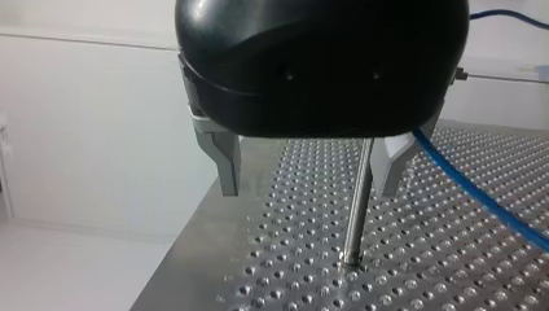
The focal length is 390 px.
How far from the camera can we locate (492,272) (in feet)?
0.958

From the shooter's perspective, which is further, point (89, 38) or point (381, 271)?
point (89, 38)

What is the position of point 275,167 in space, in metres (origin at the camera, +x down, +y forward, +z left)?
(0.000, 0.450, 0.004)

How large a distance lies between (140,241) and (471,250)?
4.330 ft

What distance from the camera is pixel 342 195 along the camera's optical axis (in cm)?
39.5

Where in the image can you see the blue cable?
(483, 195)

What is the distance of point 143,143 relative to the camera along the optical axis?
1.308 m

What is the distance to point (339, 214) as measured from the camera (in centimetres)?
35.8

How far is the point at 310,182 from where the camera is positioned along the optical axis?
16.48 inches

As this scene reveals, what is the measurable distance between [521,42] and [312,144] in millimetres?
1091

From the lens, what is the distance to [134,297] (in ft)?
3.873

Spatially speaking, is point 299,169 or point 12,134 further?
point 12,134

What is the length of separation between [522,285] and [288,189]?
21.0cm

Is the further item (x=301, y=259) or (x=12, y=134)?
(x=12, y=134)

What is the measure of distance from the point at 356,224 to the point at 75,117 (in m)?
1.269

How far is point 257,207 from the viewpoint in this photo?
0.356 m

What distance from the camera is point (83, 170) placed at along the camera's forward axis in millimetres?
1376

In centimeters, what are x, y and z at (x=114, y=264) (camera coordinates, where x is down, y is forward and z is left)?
(32.3, 131.3, 54.7)
